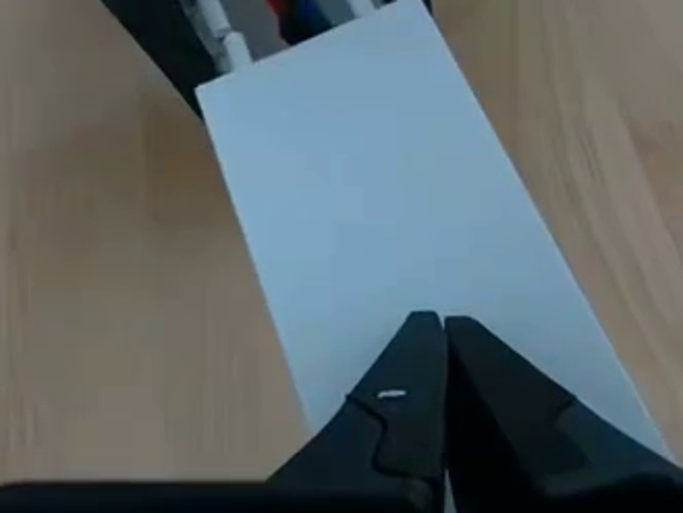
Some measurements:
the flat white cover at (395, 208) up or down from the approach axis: up
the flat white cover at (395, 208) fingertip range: 2.3 centimeters
